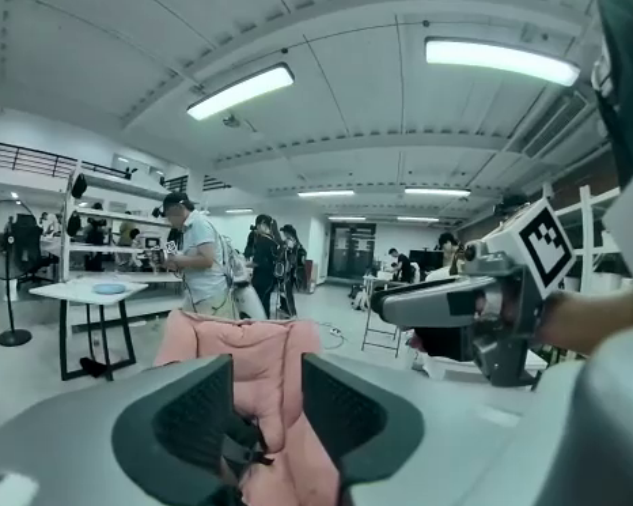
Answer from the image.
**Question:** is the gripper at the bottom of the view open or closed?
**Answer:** it's open, with a clear gap between the two dark fingers.

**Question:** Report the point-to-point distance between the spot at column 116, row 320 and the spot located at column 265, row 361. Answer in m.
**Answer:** Approximately 2.48 m

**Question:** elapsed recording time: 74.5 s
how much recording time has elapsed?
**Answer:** 74.5 s

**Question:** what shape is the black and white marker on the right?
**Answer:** it's square, tilted at an angle.

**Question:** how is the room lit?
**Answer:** it's lit by bright long ceiling lights that give a cool, slightly greenish look.

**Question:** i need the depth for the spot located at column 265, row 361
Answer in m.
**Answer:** Approximately 0.74 m

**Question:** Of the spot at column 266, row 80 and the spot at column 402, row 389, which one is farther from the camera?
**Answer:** The spot at column 266, row 80

